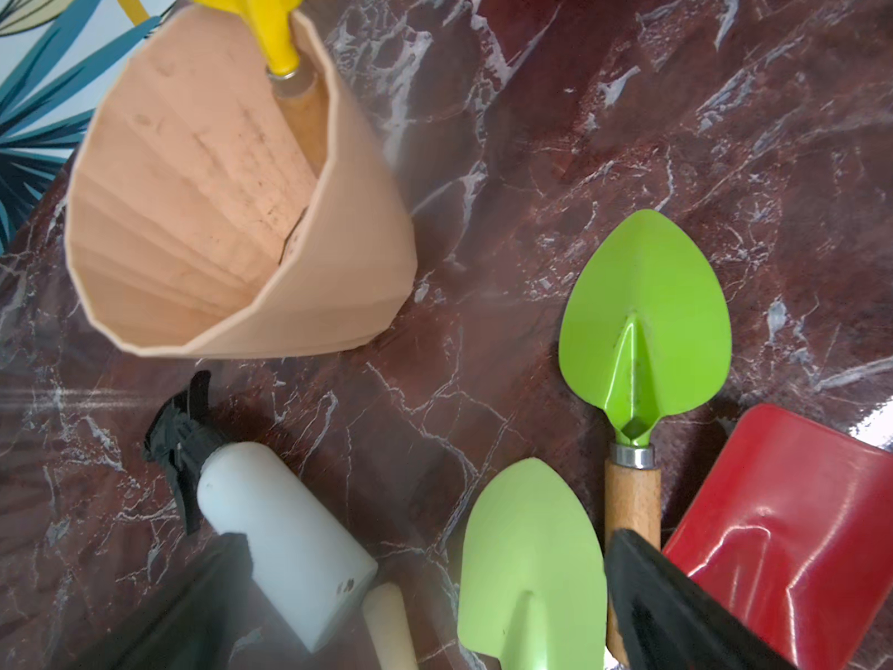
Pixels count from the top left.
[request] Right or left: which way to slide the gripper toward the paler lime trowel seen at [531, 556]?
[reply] right
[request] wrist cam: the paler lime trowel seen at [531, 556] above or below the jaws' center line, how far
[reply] down: 0.095 meters
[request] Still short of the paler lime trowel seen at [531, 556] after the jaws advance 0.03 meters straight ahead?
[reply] yes
